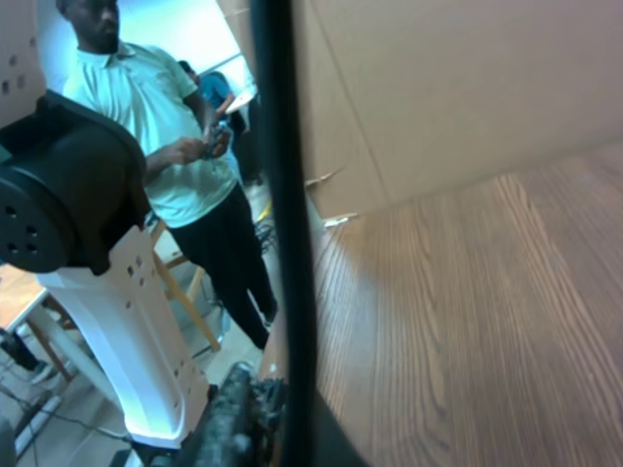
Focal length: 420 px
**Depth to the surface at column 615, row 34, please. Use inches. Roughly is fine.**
25 in.

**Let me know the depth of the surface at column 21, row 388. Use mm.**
2174 mm.

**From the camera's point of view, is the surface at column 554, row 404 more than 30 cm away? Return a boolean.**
True

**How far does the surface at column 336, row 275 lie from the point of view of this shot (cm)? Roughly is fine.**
74 cm.

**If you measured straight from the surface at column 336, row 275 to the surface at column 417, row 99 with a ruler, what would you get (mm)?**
334 mm.

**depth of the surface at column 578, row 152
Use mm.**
752 mm.

